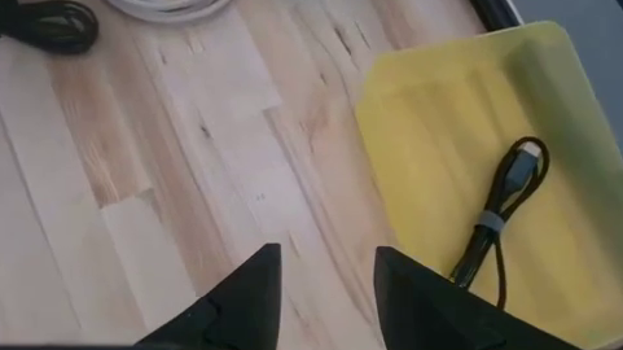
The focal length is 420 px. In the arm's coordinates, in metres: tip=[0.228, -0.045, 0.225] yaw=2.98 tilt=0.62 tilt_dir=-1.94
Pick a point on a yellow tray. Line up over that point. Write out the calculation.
Yellow tray: pixel (600, 149)
Where the gripper would land: (259, 285)
Gap right in the picture ≈ 0.291 m
Gap up in the picture ≈ 0.116 m
Picture right, in the arm's axes = (cos(yaw), sin(yaw)) = (cos(2.98), sin(2.98)) = (-0.987, 0.161)
Picture up, in the arm's axes = (-sin(yaw), cos(yaw)) = (-0.161, -0.987)
Move = gap right × picture right + gap up × picture up = 0.291 × (-0.987, 0.161) + 0.116 × (-0.161, -0.987) = (-0.306, -0.068) m
Target = tip + move = (0.228, -0.045) + (-0.306, -0.068) = (-0.078, -0.113) m
Distance to move = √((-0.306)² + (-0.068)²) = 0.313 m
Lined up to begin with (within 0.02 m)? 0.313 ≥ 0.02, so no
